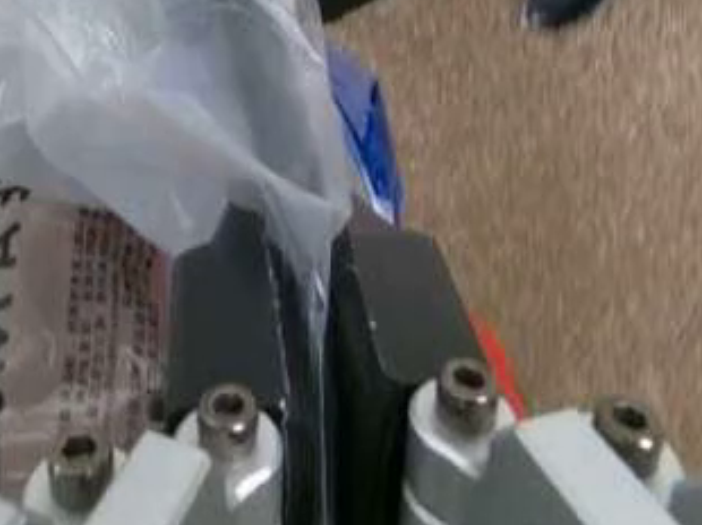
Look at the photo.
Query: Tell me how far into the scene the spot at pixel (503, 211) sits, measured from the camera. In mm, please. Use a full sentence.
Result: In this image, the depth of the spot at pixel (503, 211) is roughly 428 mm.
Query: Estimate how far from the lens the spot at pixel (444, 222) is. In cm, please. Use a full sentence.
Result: Measured from the camera, the spot at pixel (444, 222) is 43.8 cm away.
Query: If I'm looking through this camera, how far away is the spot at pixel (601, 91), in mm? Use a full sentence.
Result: The range from the camera to the spot at pixel (601, 91) is 424 mm.
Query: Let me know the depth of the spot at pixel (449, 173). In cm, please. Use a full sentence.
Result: The camera sees the spot at pixel (449, 173) at a depth of 44.2 cm.
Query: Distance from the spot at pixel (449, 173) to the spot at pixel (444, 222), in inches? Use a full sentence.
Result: Measured in 3D, the distance from the spot at pixel (444, 222) to the spot at pixel (449, 173) is 0.9 in.
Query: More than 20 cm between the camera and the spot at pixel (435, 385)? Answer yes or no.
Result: No.
